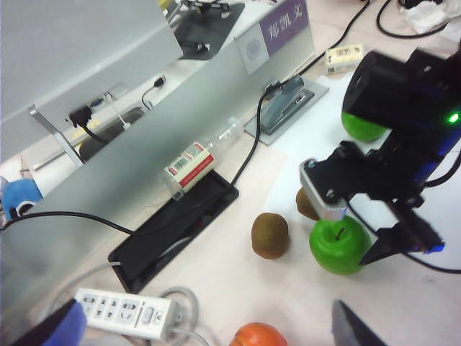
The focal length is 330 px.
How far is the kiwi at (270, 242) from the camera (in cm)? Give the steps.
Actual span ≈ 6.8 cm
Edge pixels: (270, 213), (270, 259)
Span in the image = 259 − 213 = 46 px
Distance = focal length × actual span / span in the image = 330 × 6.8 / 46 = 48.8 cm
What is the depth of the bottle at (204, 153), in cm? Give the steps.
Actual span ≈ 19.9 cm
Edge pixels: (166, 188), (240, 122)
Span in the image = √((240 − 166)² + (188 − 122)²) = 99 px
Distance = focal length × actual span / span in the image = 330 × 19.9 / 99 = 66.3 cm
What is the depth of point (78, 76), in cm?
63.3
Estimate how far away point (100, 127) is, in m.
0.728
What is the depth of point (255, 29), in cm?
62.2
